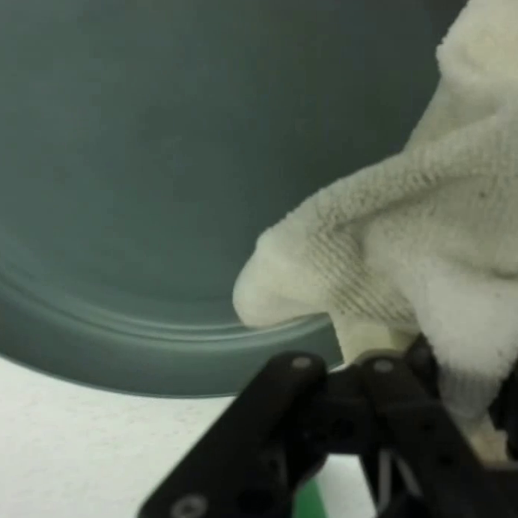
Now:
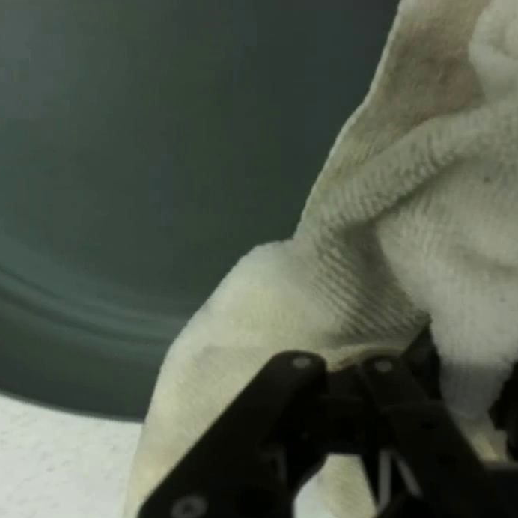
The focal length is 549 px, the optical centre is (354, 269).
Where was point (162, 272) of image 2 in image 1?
[228, 205]
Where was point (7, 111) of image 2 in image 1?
[162, 52]
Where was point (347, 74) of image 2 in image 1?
[419, 100]
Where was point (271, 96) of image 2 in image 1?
[360, 100]
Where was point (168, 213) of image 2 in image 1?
[251, 162]
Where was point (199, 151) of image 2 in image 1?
[293, 123]
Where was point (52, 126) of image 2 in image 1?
[191, 73]
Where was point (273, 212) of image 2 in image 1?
[329, 183]
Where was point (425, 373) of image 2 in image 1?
on the gripper
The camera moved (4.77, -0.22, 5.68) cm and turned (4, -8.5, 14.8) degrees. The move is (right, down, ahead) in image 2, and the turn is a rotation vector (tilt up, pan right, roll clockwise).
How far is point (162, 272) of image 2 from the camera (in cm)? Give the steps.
In image 1: (228, 205)
Lens distortion: small
Corrected for the turn = (228, 205) rotated by (-4, 8.5, -14.8) degrees = (304, 267)
Shift in x = 304 − 162 = 142 px
Pixels from centre = 304 − 354 = -50 px
Depth = (focal length × move right − pixels from centre × move ahead) ÷ shift = (549 × 4.77 − (-50) × 5.68) ÷ 142 = (2618.73 − (-284)) ÷ 142 = 2902.73 ÷ 142 = 20.4 cm
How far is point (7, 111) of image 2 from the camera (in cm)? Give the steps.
In image 1: (162, 52)
Lens distortion: small
Corrected for the turn = (162, 52) rotated by (-4, 8.5, -14.8) degrees = (211, 145)
Shift in x = 211 − 7 = 204 px
Pixels from centre = 211 − 354 = -143 px
Depth = (focal length × move right − pixels from centre × move ahead) ÷ shift = (549 × 4.77 − (-143) × 5.68) ÷ 204 = (2618.73 − (-812.24)) ÷ 204 = 3430.97 ÷ 204 = 16.8 cm
